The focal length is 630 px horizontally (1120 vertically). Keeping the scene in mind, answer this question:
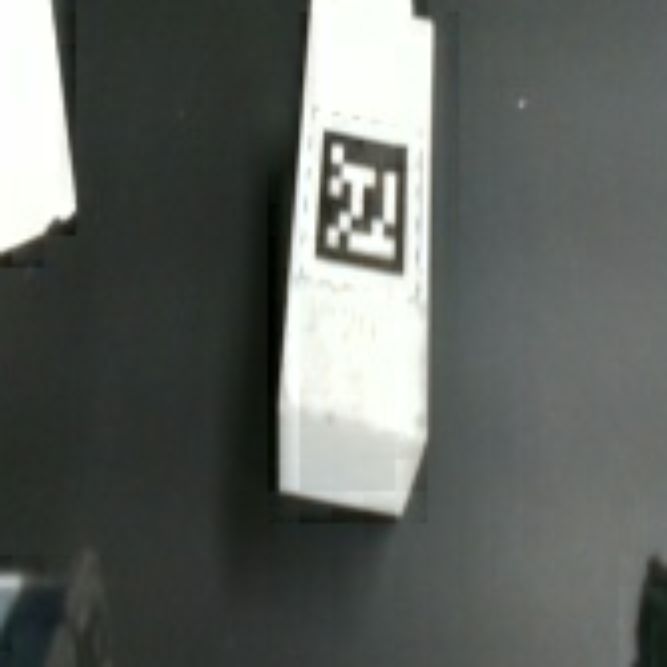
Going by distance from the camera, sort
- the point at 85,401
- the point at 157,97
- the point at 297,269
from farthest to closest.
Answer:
the point at 157,97, the point at 85,401, the point at 297,269

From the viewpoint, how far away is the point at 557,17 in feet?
0.643

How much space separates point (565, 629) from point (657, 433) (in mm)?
41

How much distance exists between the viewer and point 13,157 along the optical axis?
0.170 meters

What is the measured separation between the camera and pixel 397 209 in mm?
140

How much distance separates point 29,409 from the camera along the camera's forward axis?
155 millimetres

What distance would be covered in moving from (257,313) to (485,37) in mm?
87

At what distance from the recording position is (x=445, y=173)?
0.588 feet

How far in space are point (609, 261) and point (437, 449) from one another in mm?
60

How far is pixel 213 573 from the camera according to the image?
0.486 ft

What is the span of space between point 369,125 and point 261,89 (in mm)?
49

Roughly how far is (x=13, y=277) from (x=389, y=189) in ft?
0.320

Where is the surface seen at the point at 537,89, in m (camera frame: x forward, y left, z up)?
(0.189, -0.061, 0.041)

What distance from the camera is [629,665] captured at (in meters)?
0.149

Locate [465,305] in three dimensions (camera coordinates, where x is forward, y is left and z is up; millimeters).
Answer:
(170, -36, 4)

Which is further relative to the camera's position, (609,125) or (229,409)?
(609,125)

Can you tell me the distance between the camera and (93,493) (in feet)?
0.495

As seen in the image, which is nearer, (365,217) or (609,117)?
(365,217)

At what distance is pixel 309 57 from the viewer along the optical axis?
14.7cm

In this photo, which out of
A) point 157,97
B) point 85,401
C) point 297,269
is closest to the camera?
point 297,269

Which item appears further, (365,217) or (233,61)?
(233,61)

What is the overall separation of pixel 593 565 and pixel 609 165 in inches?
2.70

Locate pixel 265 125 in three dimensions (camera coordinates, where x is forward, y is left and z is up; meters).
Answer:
(0.179, 0.019, 0.033)
